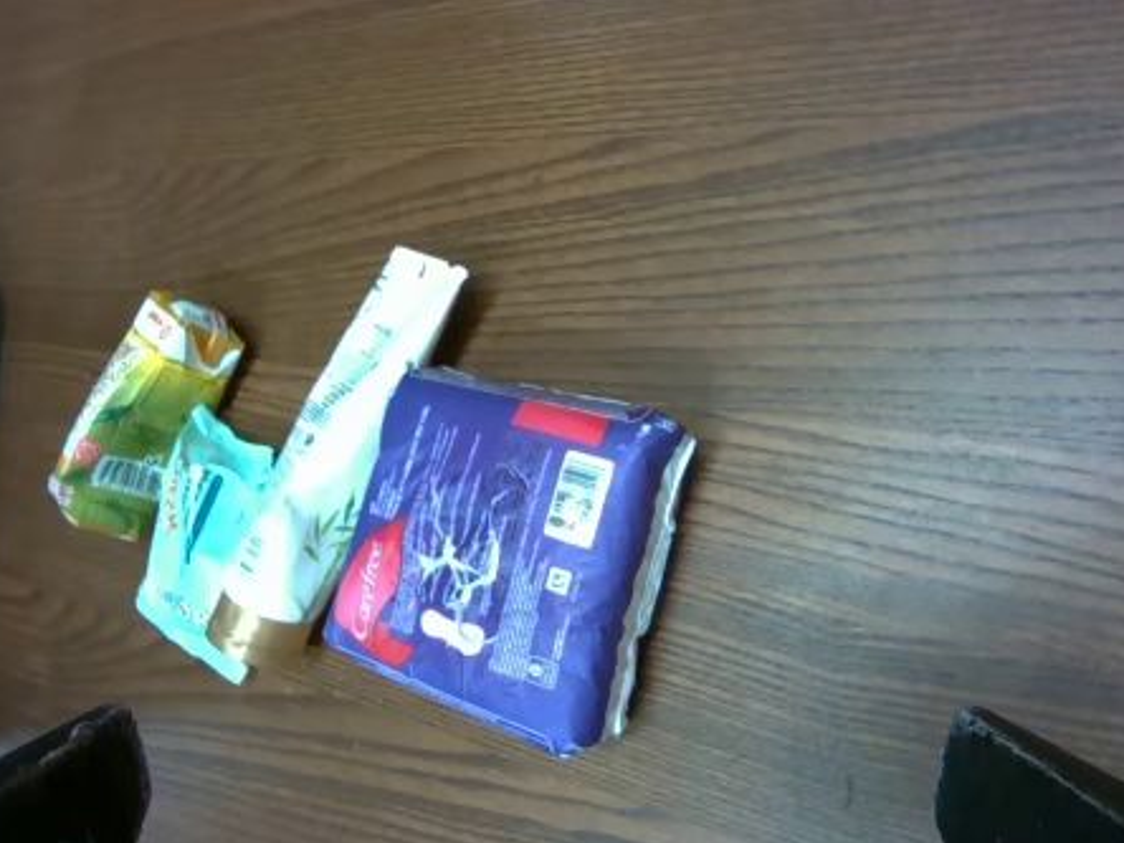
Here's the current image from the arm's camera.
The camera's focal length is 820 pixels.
Need the green packet near <175, 360>'s length.
Answer:
13.5 cm
The teal packet near <221, 467> to the green packet near <175, 360>, how far?
Answer:
6.1 cm
Camera-to-green packet near <175, 360> range?
Answer:
43.1 cm
How wide is the purple pack near <512, 537>, so I know how far to open the claw?
Answer:
12.4 cm
what is distance of the teal packet near <221, 467> to the camera
Answer:
43.2 cm
Tell me the distance between the camera and the purple pack near <512, 537>.
Answer:
30.7 cm
